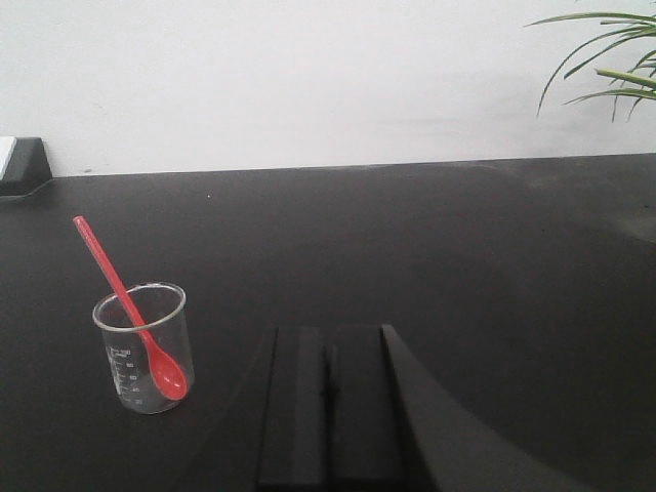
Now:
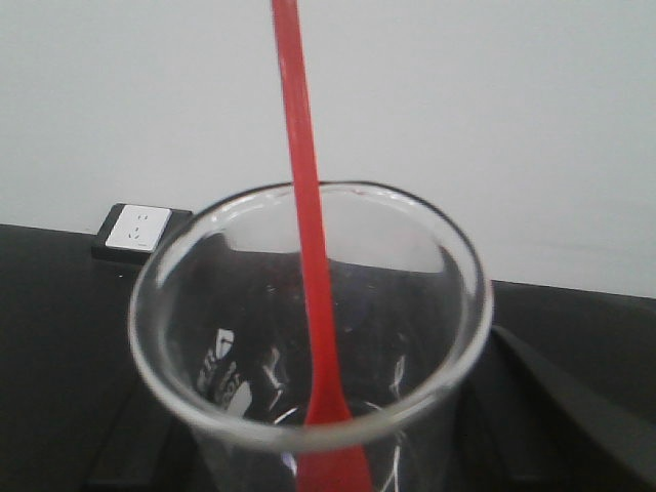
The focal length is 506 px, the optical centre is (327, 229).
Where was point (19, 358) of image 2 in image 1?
out of view
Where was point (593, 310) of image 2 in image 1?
[437, 170]
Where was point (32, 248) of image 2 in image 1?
out of view
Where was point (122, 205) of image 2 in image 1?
out of view
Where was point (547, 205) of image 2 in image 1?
[385, 80]
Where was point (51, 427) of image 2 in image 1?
out of view
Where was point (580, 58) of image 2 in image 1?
out of view
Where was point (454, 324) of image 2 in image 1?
on the gripper
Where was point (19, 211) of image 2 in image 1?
out of view
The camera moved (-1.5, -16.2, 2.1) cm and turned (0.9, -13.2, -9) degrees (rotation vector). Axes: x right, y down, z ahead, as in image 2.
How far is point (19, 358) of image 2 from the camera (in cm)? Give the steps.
In image 1: out of view, so can't triangulate
Depth by eye ~ 62.8 cm
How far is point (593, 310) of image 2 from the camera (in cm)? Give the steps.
In image 1: (437, 170)
Lens distortion: small
With the camera's turn undone = (437, 170) rotated by (-0.9, 13.2, 9) degrees = (575, 203)
Parallax in y = 203 - 310 = -107 px
Pixels from centre = 203 - 229 = -26 px
Depth = (focal length * move down - pixels from centre * move ahead) / parallax = (506 * (-16.2) - (-26) * 2.1) / (-107) = (-8197.2 - (-54.6)) / (-107) = -8142.6 / (-107) = 76.1 cm
